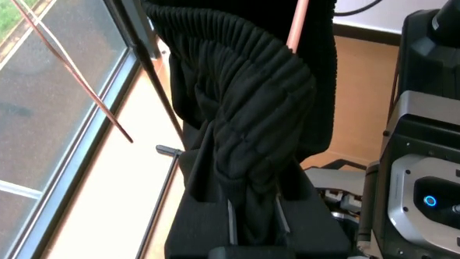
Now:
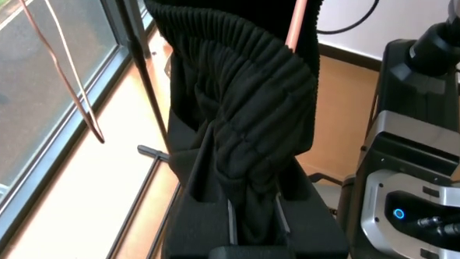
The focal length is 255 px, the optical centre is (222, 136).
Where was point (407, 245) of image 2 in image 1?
[441, 234]
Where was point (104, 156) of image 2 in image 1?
[126, 158]
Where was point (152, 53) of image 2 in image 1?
[162, 52]
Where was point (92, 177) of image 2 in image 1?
[116, 179]
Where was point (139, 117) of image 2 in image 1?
[155, 117]
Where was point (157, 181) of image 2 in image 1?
[178, 178]
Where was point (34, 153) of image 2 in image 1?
[60, 161]
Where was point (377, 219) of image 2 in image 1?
[405, 209]
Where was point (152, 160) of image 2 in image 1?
[171, 158]
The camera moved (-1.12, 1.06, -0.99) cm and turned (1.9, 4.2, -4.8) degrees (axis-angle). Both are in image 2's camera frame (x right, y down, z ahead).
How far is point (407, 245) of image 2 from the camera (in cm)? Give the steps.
Same point in image 1: (441, 234)
Lens distortion: small
With the camera's turn undone = (441, 234) rotated by (-1.9, -4.2, 4.8) degrees = (404, 255)
Shift in y = 255 − 245 = 10 px
Pixels from centre = 255 − 136 = 119 px
Depth = (focal length × move down − pixels from centre × move ahead) ÷ shift = (255 × 1.06 − 119 × (-0.99)) ÷ 10 = (270.3 − (-117.81)) ÷ 10 = 388.11 ÷ 10 = 38.8 cm
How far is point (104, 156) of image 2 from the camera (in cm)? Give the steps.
Same point in image 1: (126, 158)
Lens distortion: small
With the camera's turn undone = (126, 158) rotated by (-1.9, -4.2, 4.8) degrees = (102, 158)
Shift in x = 102 − 104 = -2 px, too small to triangulate
Estimated depth ≈ 128.6 cm
